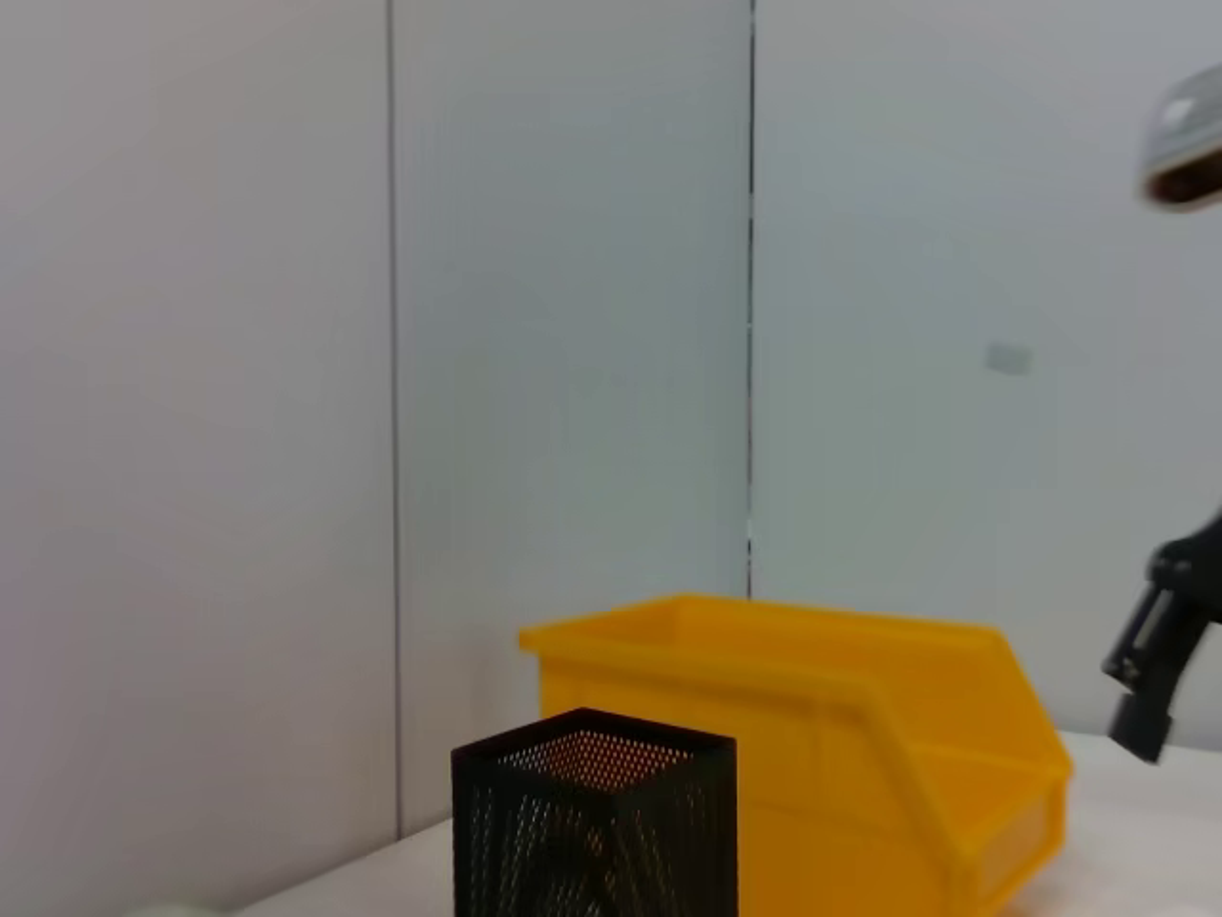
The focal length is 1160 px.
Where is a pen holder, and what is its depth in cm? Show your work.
Location: (594, 824)
Endpoints: (453, 812), (736, 812)
Span in the image = 736 − 453 = 283 px
Physical span ≈ 9.7 cm
Distance = focal length × physical span ÷ span in the image = 1160 × 9.7 ÷ 283 = 39.8 cm
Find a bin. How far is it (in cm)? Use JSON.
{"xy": [841, 767], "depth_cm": 46.0}
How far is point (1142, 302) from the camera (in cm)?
80.8
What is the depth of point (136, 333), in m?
0.496
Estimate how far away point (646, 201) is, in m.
0.812
